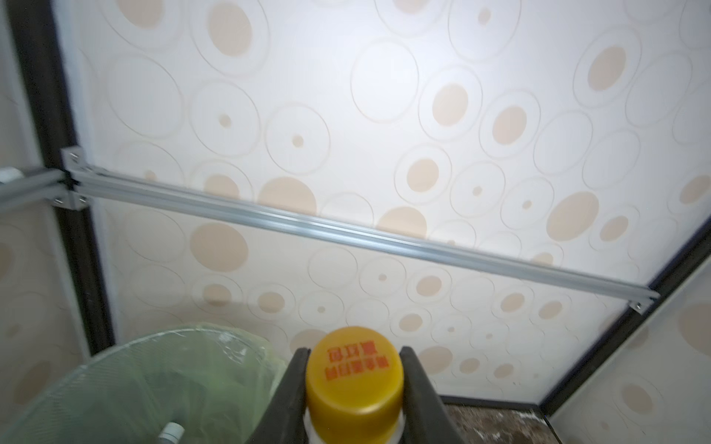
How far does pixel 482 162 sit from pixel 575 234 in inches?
11.19

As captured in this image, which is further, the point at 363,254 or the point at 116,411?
the point at 363,254

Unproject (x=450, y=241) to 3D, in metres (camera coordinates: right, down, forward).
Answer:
(0.201, 0.038, 0.510)

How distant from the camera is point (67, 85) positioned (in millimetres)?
342

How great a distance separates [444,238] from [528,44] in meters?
0.32

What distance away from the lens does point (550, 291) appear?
23.54 inches

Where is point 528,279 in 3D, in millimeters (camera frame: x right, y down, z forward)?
(377, 115, 529)

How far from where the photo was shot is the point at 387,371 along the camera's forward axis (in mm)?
75

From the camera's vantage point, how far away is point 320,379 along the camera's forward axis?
7.3 cm

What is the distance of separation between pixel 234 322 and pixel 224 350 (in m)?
0.21

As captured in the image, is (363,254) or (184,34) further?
(363,254)

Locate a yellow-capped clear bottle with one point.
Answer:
(354, 388)

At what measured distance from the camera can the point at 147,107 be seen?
14.47 inches

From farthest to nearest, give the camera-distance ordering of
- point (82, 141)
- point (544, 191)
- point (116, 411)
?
point (544, 191), point (82, 141), point (116, 411)

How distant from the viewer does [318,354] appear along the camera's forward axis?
78 millimetres

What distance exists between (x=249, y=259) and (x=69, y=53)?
370mm

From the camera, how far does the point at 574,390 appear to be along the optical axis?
28.21 inches

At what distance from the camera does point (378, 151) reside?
0.42 meters
